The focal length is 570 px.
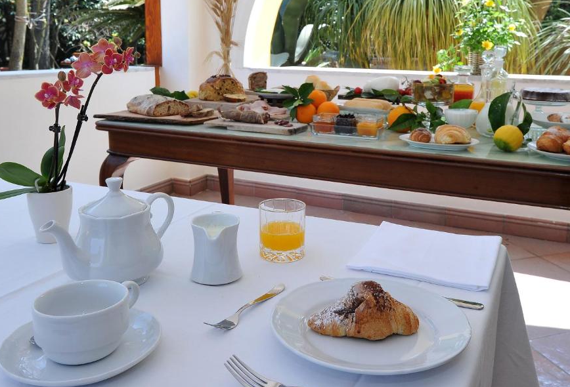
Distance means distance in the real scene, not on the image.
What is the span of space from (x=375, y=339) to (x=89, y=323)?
1.09 ft

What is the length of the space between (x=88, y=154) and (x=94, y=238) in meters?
2.62

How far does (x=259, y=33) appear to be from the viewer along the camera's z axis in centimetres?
389

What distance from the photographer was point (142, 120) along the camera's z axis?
6.63 ft

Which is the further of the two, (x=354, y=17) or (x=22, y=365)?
(x=354, y=17)

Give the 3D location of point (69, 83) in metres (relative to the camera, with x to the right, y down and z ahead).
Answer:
(-0.36, -0.18, 0.94)

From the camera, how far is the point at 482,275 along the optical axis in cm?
91

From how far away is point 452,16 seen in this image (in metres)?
3.71

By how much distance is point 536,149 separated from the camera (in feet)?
4.91

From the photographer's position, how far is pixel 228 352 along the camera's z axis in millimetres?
690

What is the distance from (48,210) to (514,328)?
88cm

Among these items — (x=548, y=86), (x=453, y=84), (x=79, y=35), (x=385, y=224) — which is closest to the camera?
(x=385, y=224)

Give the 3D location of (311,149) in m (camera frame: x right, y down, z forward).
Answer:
(0.08, -0.13, 1.72)

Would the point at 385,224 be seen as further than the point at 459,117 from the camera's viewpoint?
No

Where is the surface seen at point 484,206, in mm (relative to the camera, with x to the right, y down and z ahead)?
(1161, 75, 3275)

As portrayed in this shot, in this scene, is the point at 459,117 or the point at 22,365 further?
the point at 459,117

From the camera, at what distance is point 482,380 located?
0.73 m

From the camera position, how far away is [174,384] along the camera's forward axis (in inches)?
24.5

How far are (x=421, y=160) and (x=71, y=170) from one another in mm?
2259

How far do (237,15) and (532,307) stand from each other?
2.56 meters

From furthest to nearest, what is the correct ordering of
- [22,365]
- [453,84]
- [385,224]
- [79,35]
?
1. [79,35]
2. [453,84]
3. [385,224]
4. [22,365]

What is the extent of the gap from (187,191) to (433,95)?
90.8 inches

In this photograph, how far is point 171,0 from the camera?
365cm
